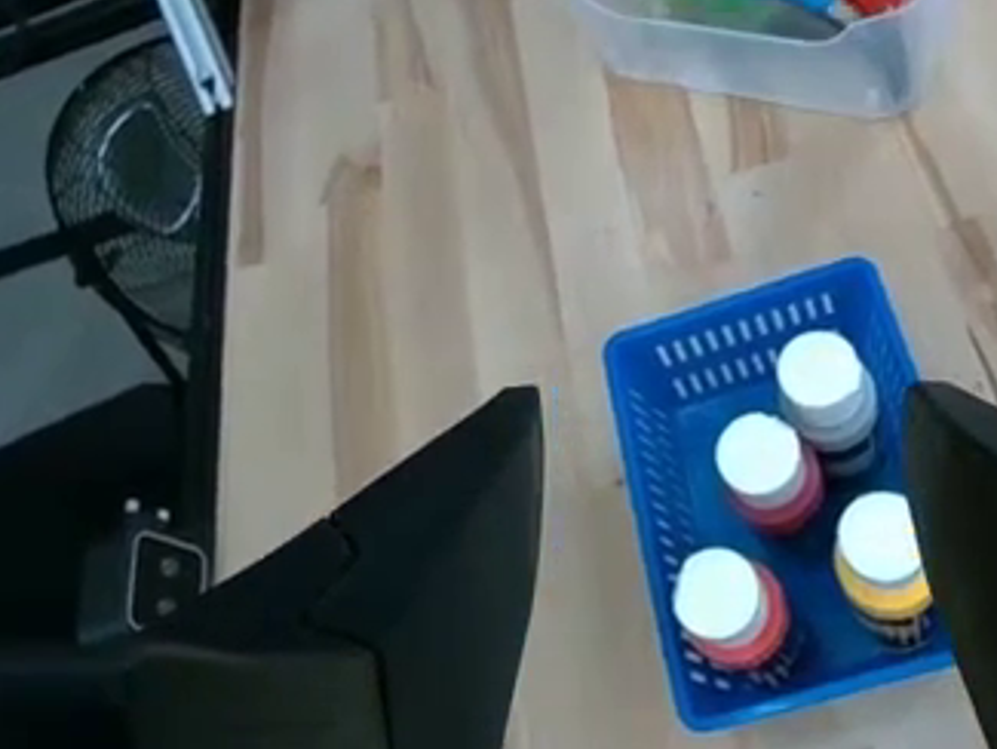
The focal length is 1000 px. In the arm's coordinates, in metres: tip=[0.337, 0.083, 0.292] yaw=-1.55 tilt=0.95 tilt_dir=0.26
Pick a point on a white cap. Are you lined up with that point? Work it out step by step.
White cap: at (878, 526)
Where the gripper would land, going straight down: (956, 745)
Offset right in the image ≈ -0.008 m
Offset up in the image ≈ 0.049 m
Image right, in the arm's axes = (cos(yaw), sin(yaw)) = (cos(-1.55), sin(-1.55)) = (0.021, -1.000)
Image up, in the arm's axes = (-sin(yaw), cos(yaw)) = (1.000, 0.021)
Move = offset right × image right + offset up × image up = -0.008 × (0.021, -1.000) + 0.049 × (1.000, 0.021) = (0.049, 0.009) m
Goal = tip + move = (0.337, 0.083) + (0.049, 0.009) = (0.386, 0.092) m
Distance to move = √(0.049² + 0.009²) = 0.050 m
Lined up (within 0.02 m)? 0.050 ≥ 0.02, so no
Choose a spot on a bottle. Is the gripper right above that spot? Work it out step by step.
Bottle: at (829, 403)
Where the gripper would land, going straight down: (956, 745)
Offset right in the image ≈ -0.018 m
Offset up in the image ≈ 0.091 m
Image right, in the arm's axes = (cos(yaw), sin(yaw)) = (cos(-1.55), sin(-1.55)) = (0.021, -1.000)
Image up, in the arm's axes = (-sin(yaw), cos(yaw)) = (1.000, 0.021)
Move = offset right × image right + offset up × image up = -0.018 × (0.021, -1.000) + 0.091 × (1.000, 0.021) = (0.091, 0.020) m
Goal = tip + move = (0.337, 0.083) + (0.091, 0.020) = (0.428, 0.103) m
Distance to move = √(0.091² + 0.020²) = 0.093 m
Lined up (within 0.02 m)? 0.093 ≥ 0.02, so no
